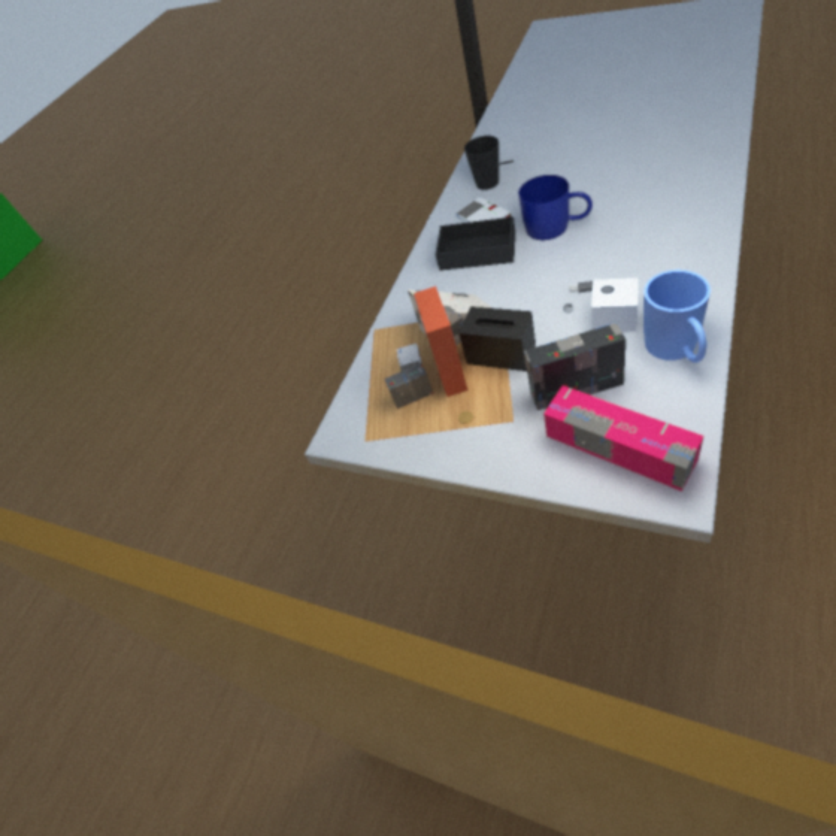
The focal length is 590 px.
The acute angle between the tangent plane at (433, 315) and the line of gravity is 90 degrees.
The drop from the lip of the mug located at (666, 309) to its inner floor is 9.8 cm.
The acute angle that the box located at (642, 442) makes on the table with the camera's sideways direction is 36 degrees.
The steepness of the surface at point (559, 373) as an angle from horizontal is 90 degrees.
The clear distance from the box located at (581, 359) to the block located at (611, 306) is 7.6 cm.
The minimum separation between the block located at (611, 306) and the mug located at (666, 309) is 1.4 cm.
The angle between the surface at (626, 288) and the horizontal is 0 degrees.
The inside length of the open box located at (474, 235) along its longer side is 13.5 cm.
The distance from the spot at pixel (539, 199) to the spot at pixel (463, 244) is 16.7 cm.
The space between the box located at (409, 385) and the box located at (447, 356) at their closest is 1.8 cm.
